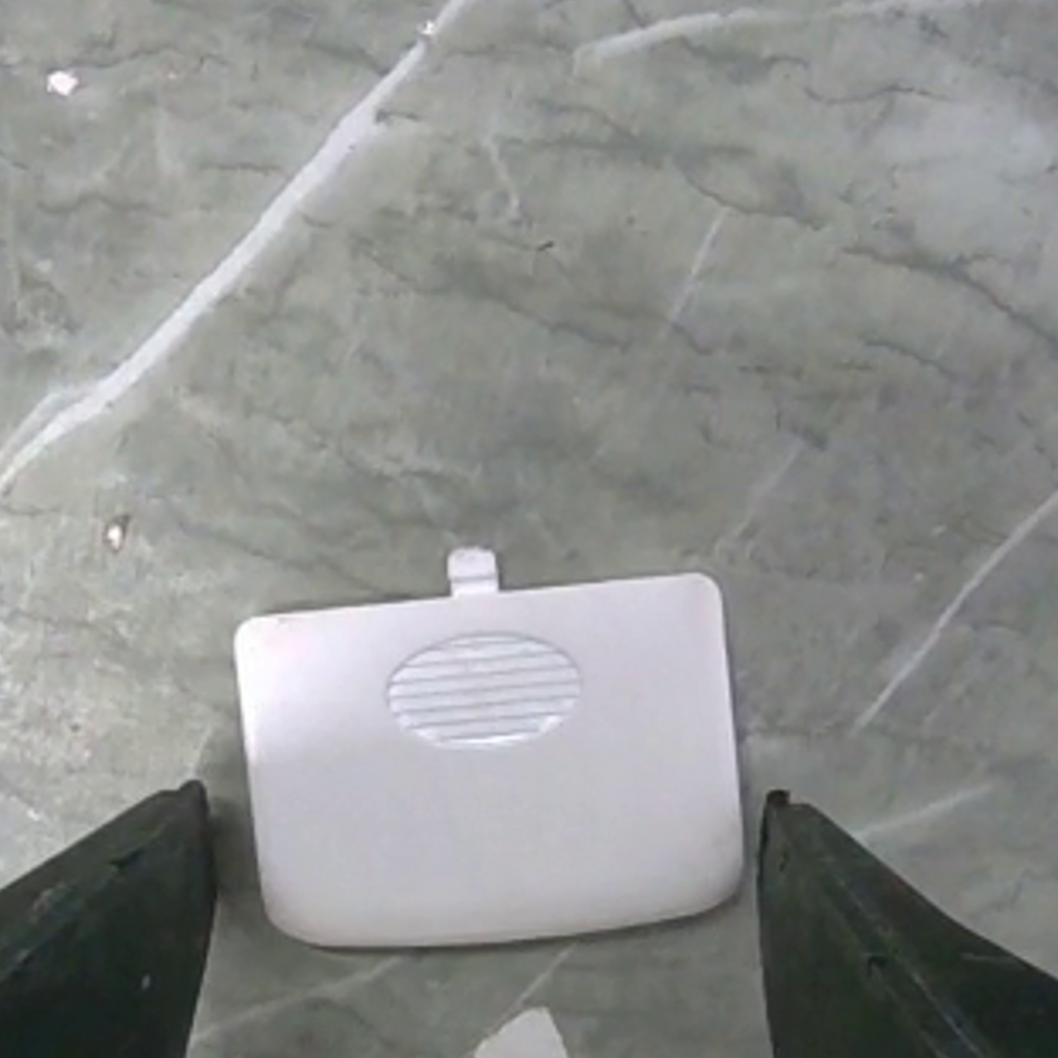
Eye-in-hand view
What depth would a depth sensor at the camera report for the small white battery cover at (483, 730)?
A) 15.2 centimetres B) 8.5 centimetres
A
